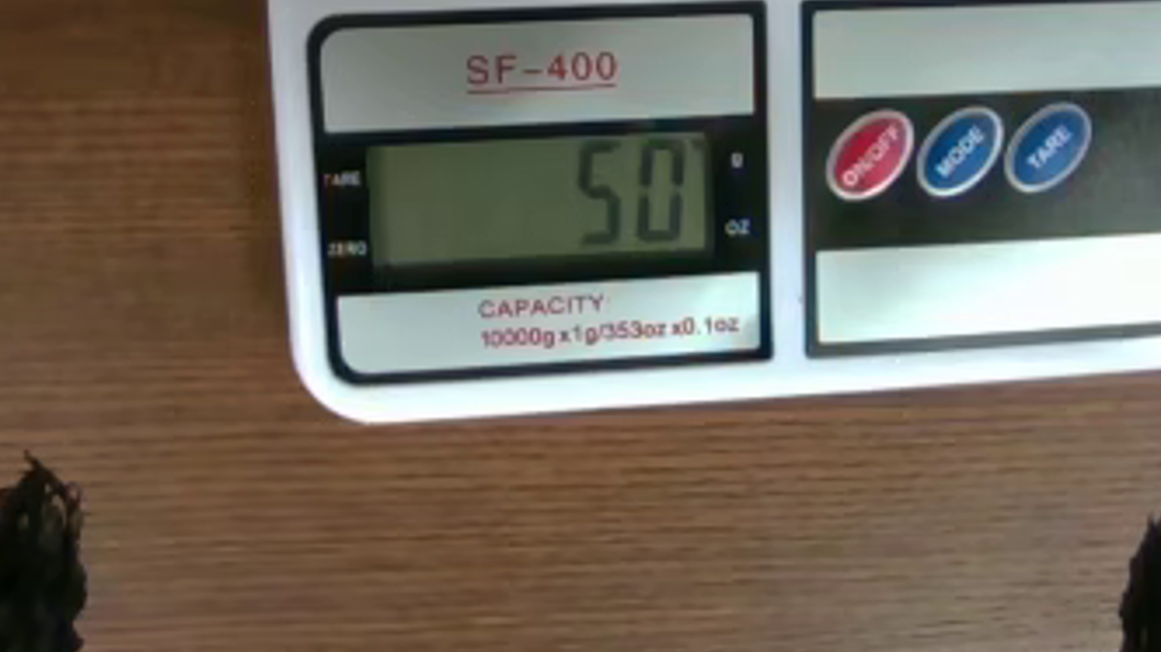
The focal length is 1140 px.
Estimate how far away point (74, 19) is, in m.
0.184
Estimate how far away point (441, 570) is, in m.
0.188
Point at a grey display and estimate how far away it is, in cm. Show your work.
Location: (517, 196)
Edge pixels: (375, 206), (706, 192)
Size in pixels = sqrt((706 - 375)**2 + (206 - 192)**2) = 331 px
Real size ~ 5.0 cm
Distance = focal length * real size / size in pixels = 1140 * 5.0 / 331 = 17.2 cm
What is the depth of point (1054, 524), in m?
0.198
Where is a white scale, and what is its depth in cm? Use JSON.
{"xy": [754, 26], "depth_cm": 17.2}
